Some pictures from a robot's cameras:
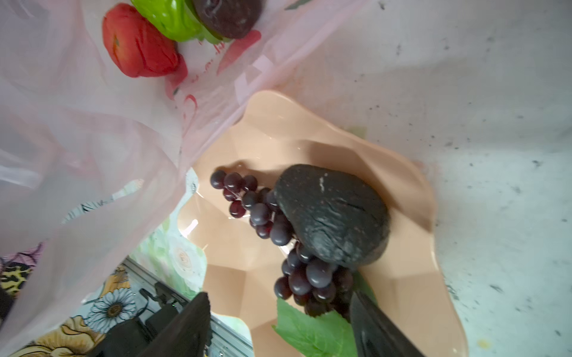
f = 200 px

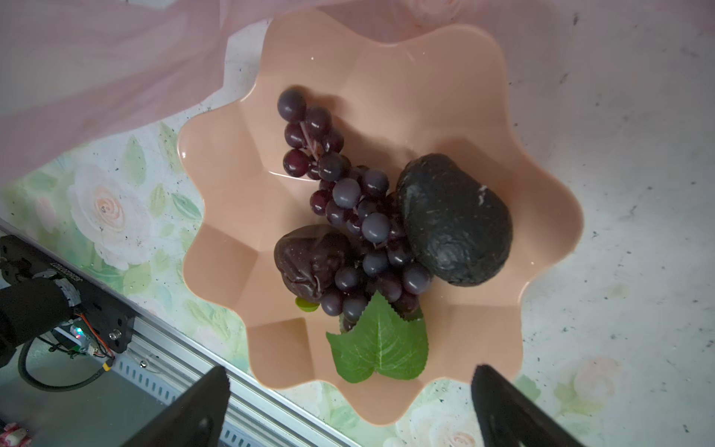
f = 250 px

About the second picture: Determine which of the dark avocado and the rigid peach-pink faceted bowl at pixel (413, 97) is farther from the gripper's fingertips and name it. the rigid peach-pink faceted bowl
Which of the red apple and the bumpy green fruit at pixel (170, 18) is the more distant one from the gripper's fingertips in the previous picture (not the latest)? the red apple
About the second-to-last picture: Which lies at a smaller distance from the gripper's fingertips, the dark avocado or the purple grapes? the dark avocado
